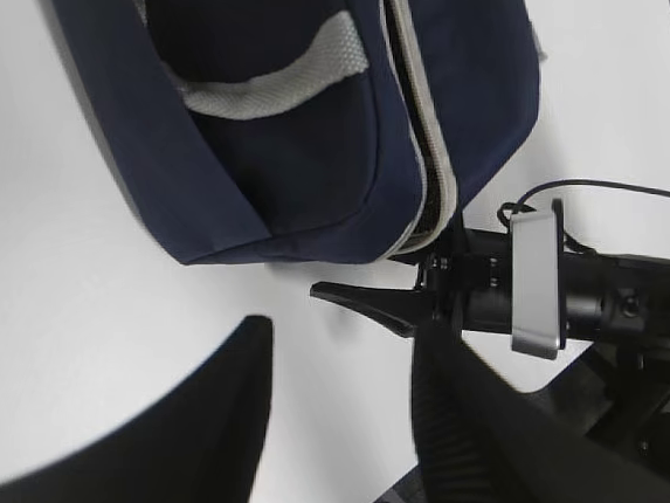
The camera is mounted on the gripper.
What's the camera's distance to the bag at 294,123? Give it in inches. Reply in plain English.

Roughly 8.0 in from the viewpoint.

What's the z-distance of the spot at 427,156 from the camera? Give it in inches. Reply in plain English.

That's 9.3 in.

How far is the spot at 515,92 from me, looking through this camera? Give it in inches. Reply in plain English.

It's roughly 9.1 in from the lens.

Which is closer: the spot at 574,214, the spot at 73,420? Reply in plain English.

The spot at 73,420 is the nearer one.

From this vantage point, how far off is the spot at 67,111? Give it in inches. Reply in plain English.

Looks like 13.8 in.

i need the depth for the spot at 454,32
Give it in inches. Reply in plain English.

9.2 in, roughly.

